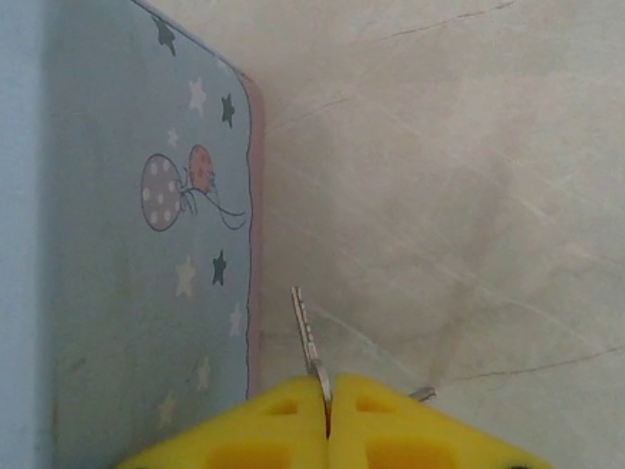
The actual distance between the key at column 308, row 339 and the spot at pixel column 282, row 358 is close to 9 mm.
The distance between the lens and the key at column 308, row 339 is 126 mm.
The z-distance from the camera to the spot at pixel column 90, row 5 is 64 mm.
